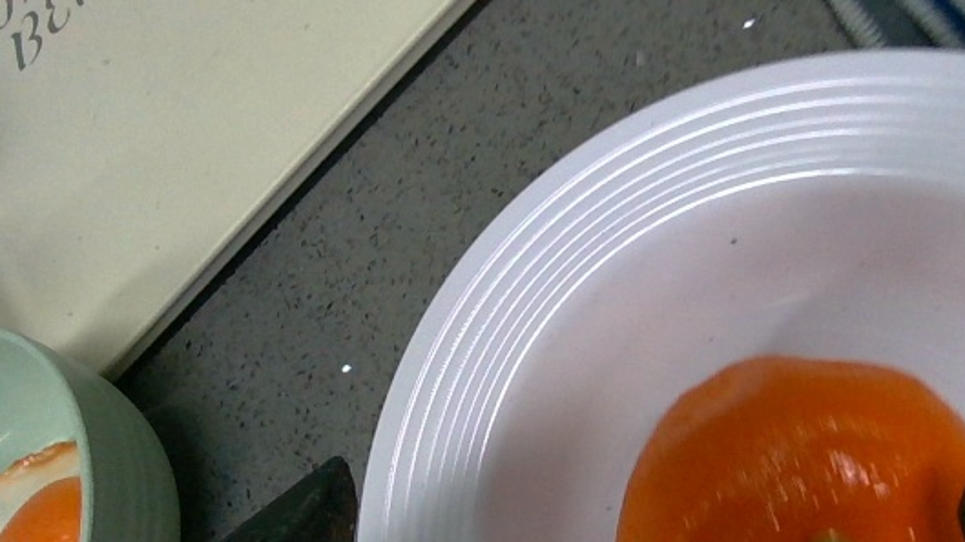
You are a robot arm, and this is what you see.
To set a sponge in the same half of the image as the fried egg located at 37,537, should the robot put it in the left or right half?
Left.
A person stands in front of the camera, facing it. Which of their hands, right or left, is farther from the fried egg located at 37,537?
Left.
